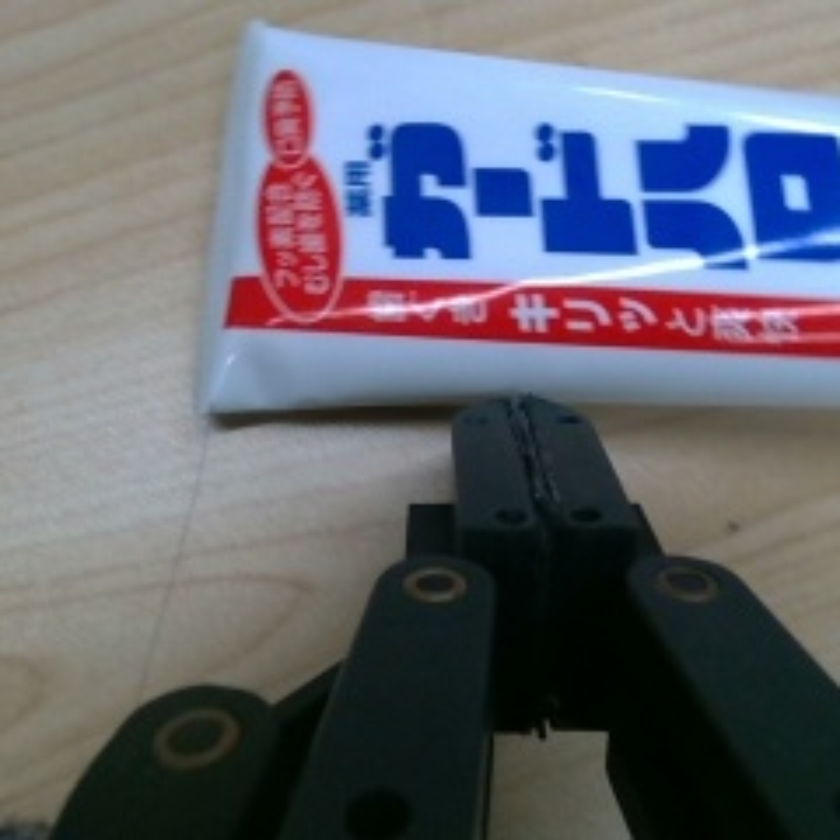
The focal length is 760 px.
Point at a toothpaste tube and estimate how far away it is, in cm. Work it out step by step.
Position in the image: (575, 236)
Opposite edges: (687, 82), (687, 400)
Size in the image = 400 - 82 = 318 px
Real size ≈ 5.0 cm
Depth = focal length * real size / size in the image = 760 * 5.0 / 318 = 11.9 cm
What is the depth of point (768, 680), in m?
0.058
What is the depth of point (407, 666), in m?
0.061
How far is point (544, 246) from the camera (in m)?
0.111
